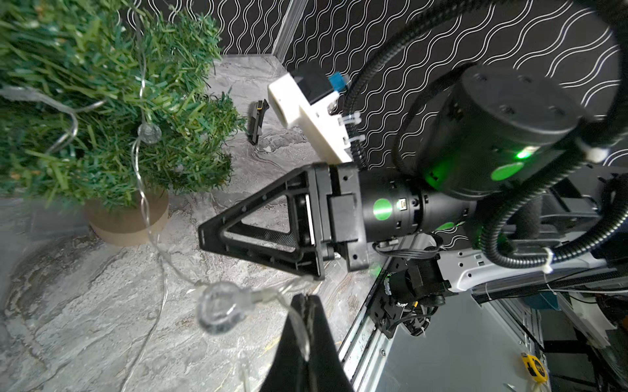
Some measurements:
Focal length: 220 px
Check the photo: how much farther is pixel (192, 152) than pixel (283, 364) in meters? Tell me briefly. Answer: That's about 0.131 m.
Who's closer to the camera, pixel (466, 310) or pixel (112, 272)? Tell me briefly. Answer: pixel (112, 272)
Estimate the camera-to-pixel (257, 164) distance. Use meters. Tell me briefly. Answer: Depth: 0.516 m.
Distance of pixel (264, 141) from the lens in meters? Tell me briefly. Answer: Somewhere near 0.565 m.
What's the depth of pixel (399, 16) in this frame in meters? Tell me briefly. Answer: Roughly 0.576 m from the viewpoint.
